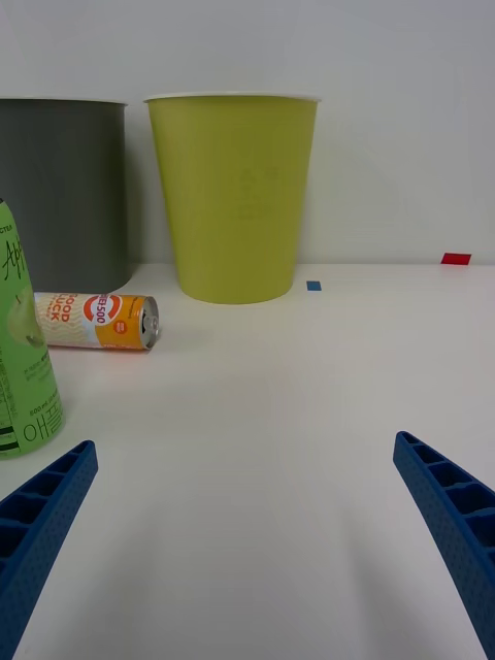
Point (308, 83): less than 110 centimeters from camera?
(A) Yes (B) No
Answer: (A) Yes
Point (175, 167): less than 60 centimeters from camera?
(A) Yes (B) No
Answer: (A) Yes
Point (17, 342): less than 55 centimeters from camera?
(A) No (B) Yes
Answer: (B) Yes
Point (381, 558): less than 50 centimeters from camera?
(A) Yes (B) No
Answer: (A) Yes
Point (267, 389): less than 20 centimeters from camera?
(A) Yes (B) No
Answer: (B) No
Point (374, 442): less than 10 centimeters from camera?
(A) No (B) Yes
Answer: (A) No
